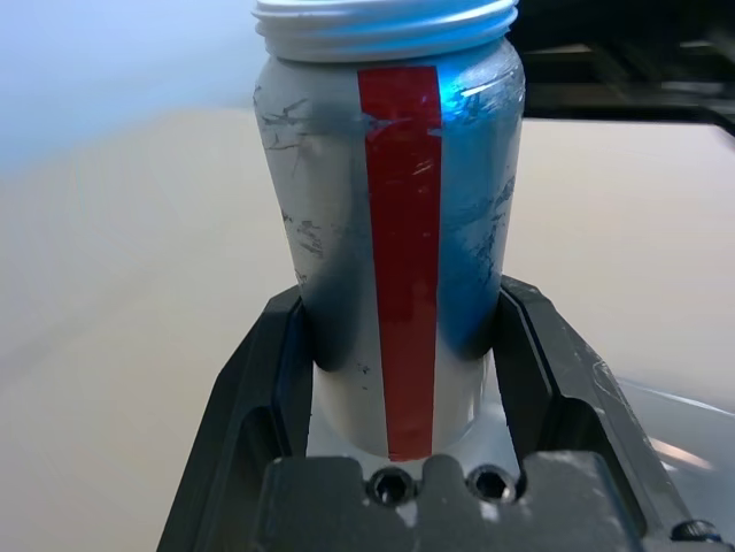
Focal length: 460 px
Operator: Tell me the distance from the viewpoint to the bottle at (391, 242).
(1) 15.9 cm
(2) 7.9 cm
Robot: 2
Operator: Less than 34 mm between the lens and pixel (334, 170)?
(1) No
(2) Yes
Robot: 1
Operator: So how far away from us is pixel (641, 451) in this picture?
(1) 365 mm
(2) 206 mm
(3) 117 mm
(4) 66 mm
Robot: 4
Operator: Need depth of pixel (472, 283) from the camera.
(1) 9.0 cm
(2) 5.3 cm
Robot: 1
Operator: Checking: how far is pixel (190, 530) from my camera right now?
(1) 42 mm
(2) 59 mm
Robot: 2
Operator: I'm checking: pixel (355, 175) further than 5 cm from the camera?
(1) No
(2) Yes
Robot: 2
